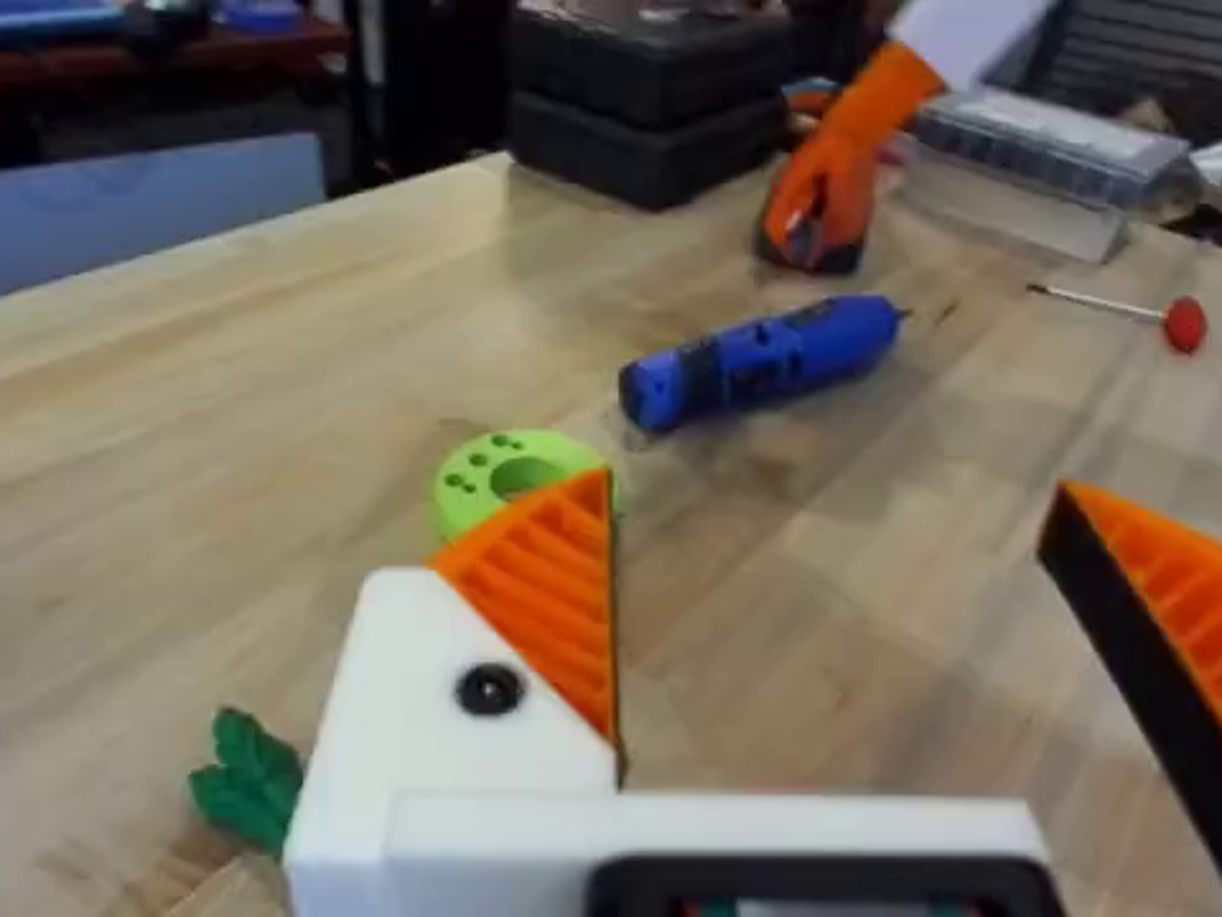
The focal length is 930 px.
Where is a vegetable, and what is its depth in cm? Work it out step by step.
Position in the image: (250, 770)
Opposite edges: (229, 831), (270, 735)
Size in pixels = √((270 − 229)² + (831 − 735)²) = 104 px
Actual size ≈ 3.2 cm
Depth = focal length × actual size / size in pixels = 930 × 3.2 / 104 = 28.6 cm
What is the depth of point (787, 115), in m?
0.880
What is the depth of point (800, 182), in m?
0.664
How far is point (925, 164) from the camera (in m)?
0.827
